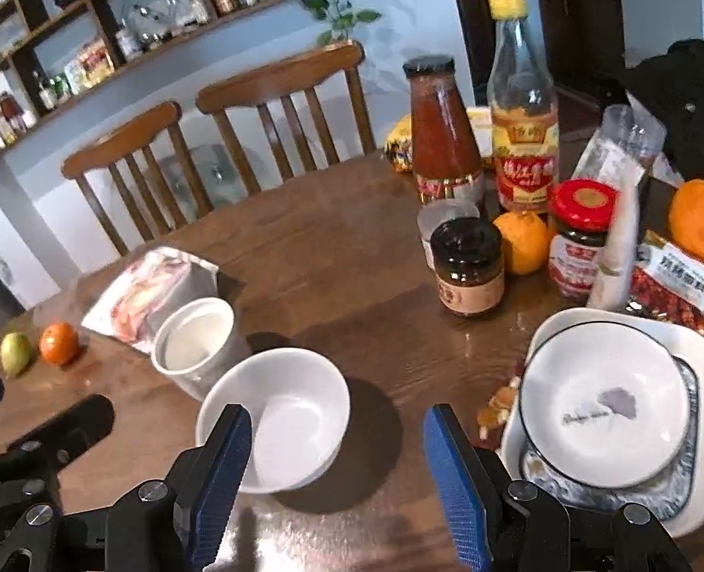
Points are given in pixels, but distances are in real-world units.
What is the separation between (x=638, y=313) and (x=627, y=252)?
9.3 cm

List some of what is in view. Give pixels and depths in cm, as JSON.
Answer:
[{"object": "tall white cup-shaped bowl", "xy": [198, 344], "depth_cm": 36.4}, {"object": "wide white bowl", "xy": [283, 418], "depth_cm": 31.3}]

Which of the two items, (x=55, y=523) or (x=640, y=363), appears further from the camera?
(x=640, y=363)

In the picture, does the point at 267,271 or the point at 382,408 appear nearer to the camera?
the point at 382,408

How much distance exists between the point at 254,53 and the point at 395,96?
524 mm

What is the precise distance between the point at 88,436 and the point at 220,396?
17.6cm

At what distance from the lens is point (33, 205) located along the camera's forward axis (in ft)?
3.992

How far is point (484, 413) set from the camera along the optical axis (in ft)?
0.890

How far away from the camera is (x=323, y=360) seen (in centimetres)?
29.1

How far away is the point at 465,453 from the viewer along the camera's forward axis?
0.298 feet

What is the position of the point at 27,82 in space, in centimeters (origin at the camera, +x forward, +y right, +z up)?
(83.7, -99.0, 65.4)

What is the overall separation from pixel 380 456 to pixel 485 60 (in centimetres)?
329.4

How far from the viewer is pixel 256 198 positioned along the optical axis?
0.632 m

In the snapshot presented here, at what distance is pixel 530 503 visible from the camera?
0.071m

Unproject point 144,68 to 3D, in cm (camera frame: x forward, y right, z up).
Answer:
(107.6, -67.5, 73.1)

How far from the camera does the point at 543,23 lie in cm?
253.2

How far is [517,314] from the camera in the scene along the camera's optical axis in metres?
0.336

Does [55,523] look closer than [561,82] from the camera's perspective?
Yes
